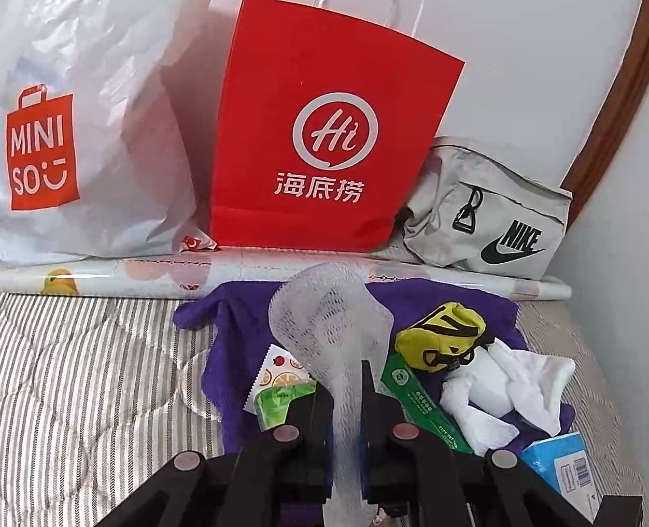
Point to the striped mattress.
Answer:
(78, 386)

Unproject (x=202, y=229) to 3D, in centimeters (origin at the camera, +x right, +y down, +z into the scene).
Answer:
(-14.2, -4.1, 35.2)

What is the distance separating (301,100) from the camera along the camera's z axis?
0.264m

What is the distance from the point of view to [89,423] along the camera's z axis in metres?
0.177

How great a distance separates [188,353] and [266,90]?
24.0cm

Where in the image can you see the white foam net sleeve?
(329, 324)

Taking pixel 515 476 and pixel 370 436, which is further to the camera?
pixel 370 436

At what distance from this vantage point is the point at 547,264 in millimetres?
460

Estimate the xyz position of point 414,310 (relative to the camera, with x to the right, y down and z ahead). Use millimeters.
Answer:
(99, 52, 340)

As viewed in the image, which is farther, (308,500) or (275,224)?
(275,224)

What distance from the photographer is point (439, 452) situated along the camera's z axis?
0.062 m

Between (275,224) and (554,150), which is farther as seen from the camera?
(554,150)

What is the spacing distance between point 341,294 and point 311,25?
0.760 ft

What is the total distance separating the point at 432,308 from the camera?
34.7cm

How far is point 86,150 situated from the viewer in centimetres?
18.1

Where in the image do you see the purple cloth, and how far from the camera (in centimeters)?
(244, 313), 27.2 centimeters

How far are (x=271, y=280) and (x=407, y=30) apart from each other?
1.179ft

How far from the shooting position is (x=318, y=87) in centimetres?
25.8

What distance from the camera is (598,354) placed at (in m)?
0.493

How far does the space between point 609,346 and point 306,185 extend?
0.702m
